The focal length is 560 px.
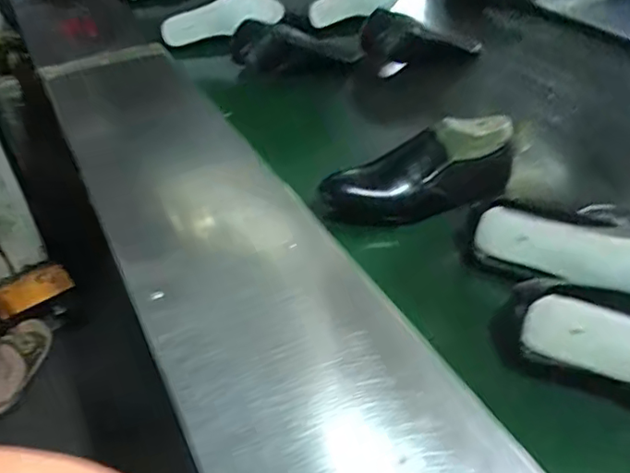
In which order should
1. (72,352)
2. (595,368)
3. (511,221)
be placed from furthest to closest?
(72,352), (511,221), (595,368)

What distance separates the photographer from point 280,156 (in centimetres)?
141.7

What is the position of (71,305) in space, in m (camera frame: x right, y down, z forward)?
(-0.633, 0.179, 1.454)

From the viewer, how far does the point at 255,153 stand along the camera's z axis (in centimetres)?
131.4

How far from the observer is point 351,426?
449mm

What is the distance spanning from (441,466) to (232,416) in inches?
6.67

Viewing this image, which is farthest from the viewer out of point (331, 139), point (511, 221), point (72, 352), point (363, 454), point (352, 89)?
point (72, 352)

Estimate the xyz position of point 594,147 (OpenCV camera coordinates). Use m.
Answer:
(0.935, -0.298, 1.869)

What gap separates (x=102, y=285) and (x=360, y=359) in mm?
1118

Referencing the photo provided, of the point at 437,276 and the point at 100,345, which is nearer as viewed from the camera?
the point at 437,276

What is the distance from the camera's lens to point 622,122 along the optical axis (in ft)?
6.13

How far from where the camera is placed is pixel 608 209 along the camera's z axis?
579 millimetres

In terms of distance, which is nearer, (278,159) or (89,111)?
(89,111)

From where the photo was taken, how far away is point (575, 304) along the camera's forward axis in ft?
1.61

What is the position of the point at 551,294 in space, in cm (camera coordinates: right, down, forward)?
(20.9, 5.1, 49.6)

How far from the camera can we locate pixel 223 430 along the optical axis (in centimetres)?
45.0

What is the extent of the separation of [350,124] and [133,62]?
50.5 centimetres

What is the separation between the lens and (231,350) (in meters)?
0.52

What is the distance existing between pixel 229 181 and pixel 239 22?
39.8 cm

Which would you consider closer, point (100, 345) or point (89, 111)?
point (89, 111)

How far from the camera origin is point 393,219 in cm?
72.0

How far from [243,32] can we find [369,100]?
1.042ft

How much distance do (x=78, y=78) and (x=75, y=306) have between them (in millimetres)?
735
